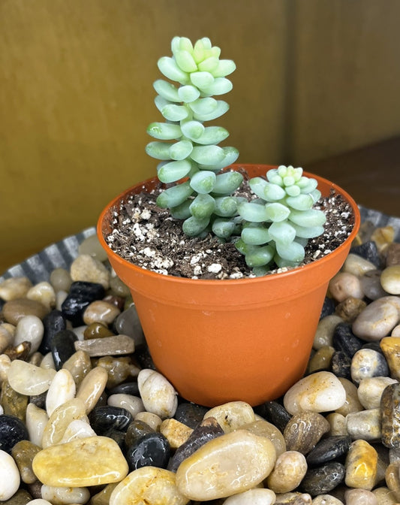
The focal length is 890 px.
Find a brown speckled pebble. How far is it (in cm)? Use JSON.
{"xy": [305, 431], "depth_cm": 30.7}
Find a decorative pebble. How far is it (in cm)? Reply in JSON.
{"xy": [226, 466], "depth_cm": 28.2}
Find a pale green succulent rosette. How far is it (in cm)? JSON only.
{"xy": [195, 137], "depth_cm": 30.9}
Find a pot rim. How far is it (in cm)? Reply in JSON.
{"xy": [242, 280], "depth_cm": 29.1}
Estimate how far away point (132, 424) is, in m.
0.32
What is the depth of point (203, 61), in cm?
30.4
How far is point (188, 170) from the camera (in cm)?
31.3
